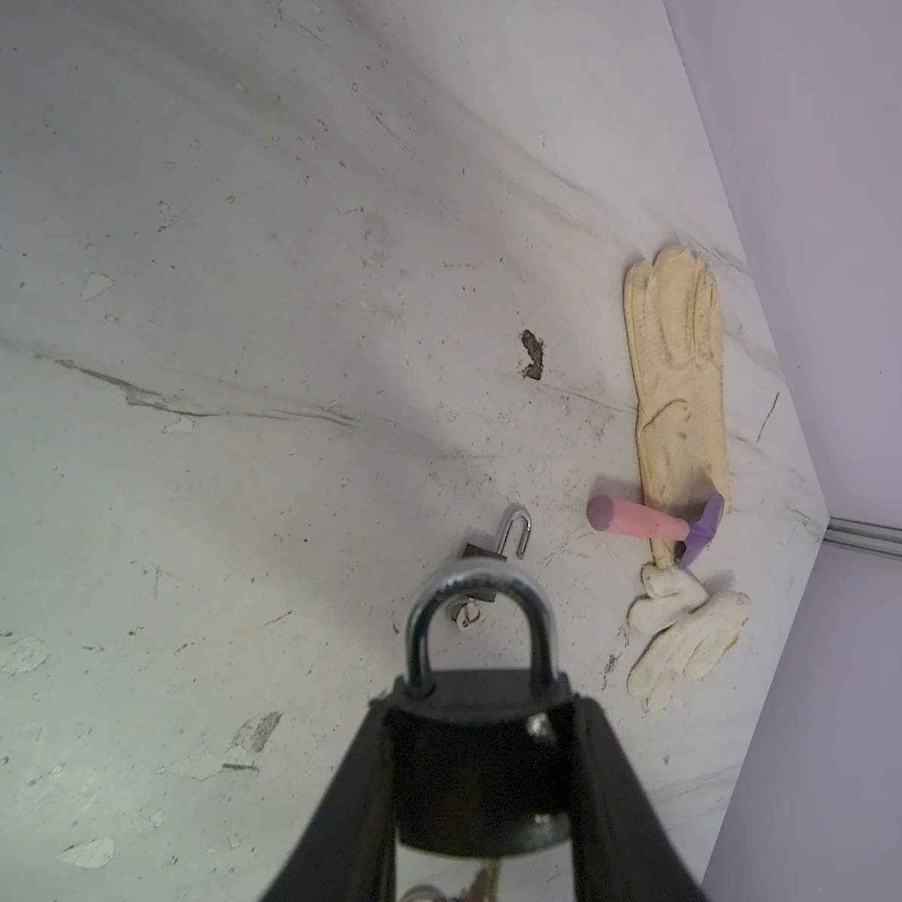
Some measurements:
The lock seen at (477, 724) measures 3.1 centimeters across.
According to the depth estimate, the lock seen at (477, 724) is 8.2 centimeters from the camera.
